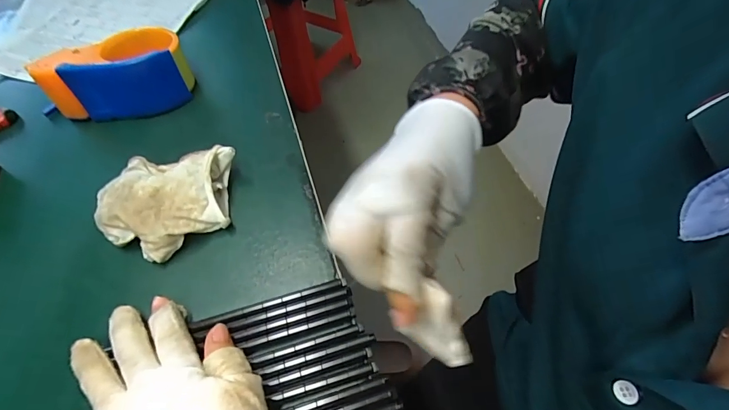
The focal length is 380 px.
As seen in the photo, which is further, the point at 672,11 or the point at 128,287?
the point at 128,287

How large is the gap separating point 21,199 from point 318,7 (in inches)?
61.46

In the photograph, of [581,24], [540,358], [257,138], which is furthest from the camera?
[257,138]

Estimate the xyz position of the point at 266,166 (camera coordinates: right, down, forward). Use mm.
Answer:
(-90, -35, 351)

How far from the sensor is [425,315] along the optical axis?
0.654 ft

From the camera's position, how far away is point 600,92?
0.228 m

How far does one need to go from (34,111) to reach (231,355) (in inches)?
16.01

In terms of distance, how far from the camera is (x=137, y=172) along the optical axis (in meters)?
0.325

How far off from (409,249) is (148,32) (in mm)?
379

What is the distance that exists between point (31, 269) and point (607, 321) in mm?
411

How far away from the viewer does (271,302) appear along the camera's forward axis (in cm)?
26.8

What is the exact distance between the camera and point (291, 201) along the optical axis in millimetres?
326

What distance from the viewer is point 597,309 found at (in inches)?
8.30

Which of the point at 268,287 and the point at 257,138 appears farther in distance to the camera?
the point at 257,138

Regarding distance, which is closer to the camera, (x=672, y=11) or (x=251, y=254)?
(x=672, y=11)

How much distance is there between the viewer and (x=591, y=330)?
21.3cm

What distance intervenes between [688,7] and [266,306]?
29.9 centimetres

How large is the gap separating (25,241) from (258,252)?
0.684 feet

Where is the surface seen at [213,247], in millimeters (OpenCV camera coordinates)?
(-121, 34, 305)

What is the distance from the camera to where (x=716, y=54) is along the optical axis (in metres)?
0.177

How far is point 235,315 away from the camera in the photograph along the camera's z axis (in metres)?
0.264

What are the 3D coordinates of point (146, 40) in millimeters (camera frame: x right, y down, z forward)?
(-227, -171, 395)

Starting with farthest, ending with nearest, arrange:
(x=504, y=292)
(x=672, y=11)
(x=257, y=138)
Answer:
(x=504, y=292) → (x=257, y=138) → (x=672, y=11)
